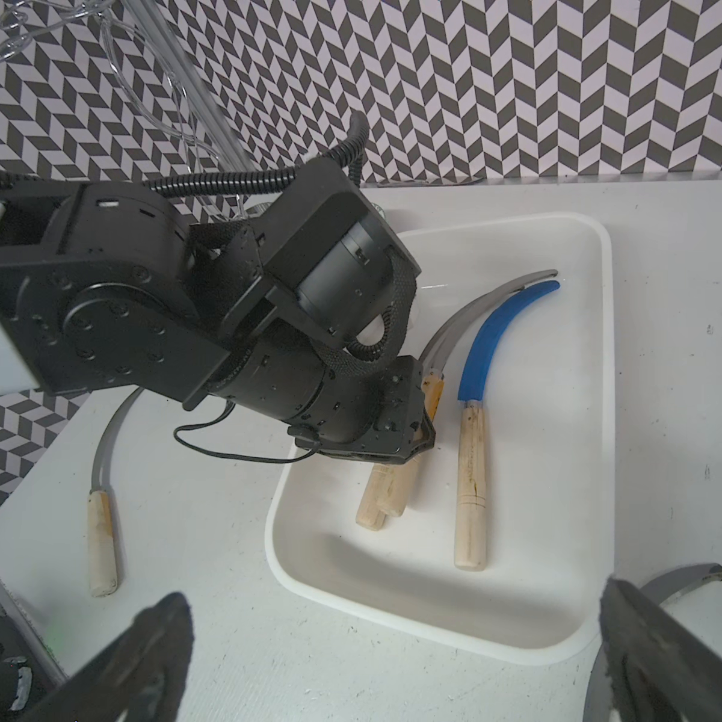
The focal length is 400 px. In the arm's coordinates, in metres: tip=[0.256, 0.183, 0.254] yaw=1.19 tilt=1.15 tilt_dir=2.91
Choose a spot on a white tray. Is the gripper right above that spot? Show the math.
White tray: at (518, 612)
Going straight down, the gripper lands at: (483, 673)
Offset right in the image ~ 0.030 m
Offset up in the image ~ 0.033 m
Image right, in the arm's axes = (cos(yaw), sin(yaw)) = (cos(1.19), sin(1.19)) = (0.372, 0.928)
Image up, in the arm's axes = (-sin(yaw), cos(yaw)) = (-0.928, 0.372)
Move = offset right * image right + offset up * image up = 0.030 * (0.372, 0.928) + 0.033 * (-0.928, 0.372) = (-0.019, 0.040) m
Target = tip + move = (0.256, 0.183) + (-0.019, 0.040) = (0.237, 0.223) m
Distance to move = sqrt((-0.019)**2 + 0.040**2) = 0.044 m
Lined up (within 0.02 m)? 0.044 >= 0.02, so no
